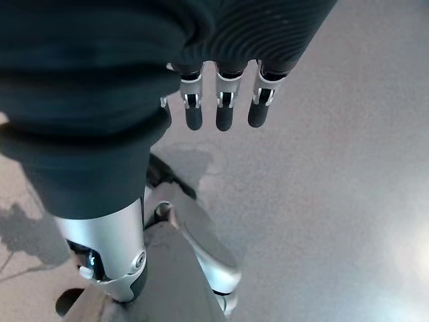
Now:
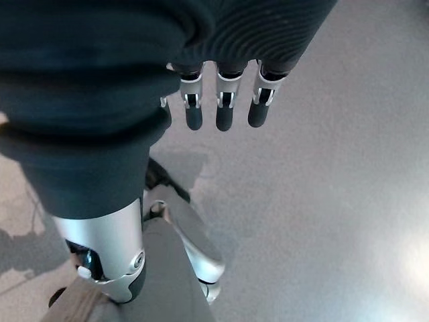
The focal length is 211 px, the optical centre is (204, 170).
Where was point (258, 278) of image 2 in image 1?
[270, 275]
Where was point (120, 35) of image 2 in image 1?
on the gripper
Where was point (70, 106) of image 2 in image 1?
on the gripper
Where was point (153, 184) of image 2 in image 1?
[156, 182]
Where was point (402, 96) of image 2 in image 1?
[416, 81]
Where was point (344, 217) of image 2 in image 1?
[359, 209]
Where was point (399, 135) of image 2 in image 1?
[414, 122]
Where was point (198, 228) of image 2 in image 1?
[206, 224]
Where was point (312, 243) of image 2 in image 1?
[325, 238]
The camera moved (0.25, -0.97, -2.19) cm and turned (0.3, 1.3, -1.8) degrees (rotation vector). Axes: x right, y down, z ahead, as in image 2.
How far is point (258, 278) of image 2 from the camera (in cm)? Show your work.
Same point in image 1: (270, 275)
Lens distortion: small
With the camera's turn undone = (270, 275) rotated by (-0.3, -1.3, 1.8) degrees = (262, 278)
Shift in x = 262 - 258 = 4 px, too small to triangulate
Depth ≈ 55.1 cm
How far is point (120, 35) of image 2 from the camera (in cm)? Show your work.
Same point in image 1: it moves with the camera, so can't triangulate
Depth ≈ 4.8 cm
